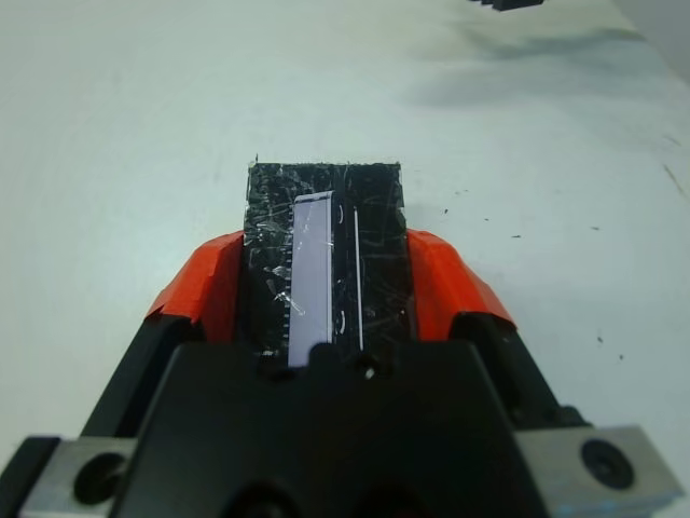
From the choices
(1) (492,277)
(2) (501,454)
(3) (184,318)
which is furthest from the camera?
(1) (492,277)

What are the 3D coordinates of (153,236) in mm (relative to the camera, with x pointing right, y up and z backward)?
(-64, 13, -121)

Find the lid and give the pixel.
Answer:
(325,254)

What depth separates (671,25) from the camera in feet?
0.727

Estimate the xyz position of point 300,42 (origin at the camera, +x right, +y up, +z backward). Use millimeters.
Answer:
(-14, 130, -183)

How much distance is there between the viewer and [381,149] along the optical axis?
0.148 metres

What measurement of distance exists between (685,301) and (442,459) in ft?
0.448

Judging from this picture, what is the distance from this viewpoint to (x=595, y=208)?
0.438 ft

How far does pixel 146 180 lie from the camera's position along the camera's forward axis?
0.133m

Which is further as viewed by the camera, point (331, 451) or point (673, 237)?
point (673, 237)

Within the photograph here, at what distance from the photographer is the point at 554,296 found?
11.5cm

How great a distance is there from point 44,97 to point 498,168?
0.220 metres

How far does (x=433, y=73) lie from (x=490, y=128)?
0.155 ft

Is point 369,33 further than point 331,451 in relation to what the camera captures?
Yes

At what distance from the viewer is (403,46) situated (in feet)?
0.608

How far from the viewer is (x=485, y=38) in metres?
0.196

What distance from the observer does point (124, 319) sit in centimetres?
10.6

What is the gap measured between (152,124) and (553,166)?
0.599 feet
